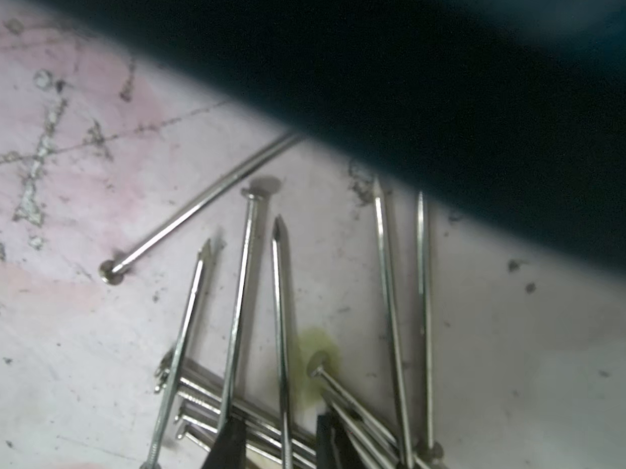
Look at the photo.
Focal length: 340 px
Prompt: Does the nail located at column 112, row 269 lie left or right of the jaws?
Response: Left.

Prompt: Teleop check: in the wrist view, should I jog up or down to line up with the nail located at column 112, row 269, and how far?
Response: 0.040 m up.

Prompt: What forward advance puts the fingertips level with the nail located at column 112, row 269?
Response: Approximately 0.018 m.

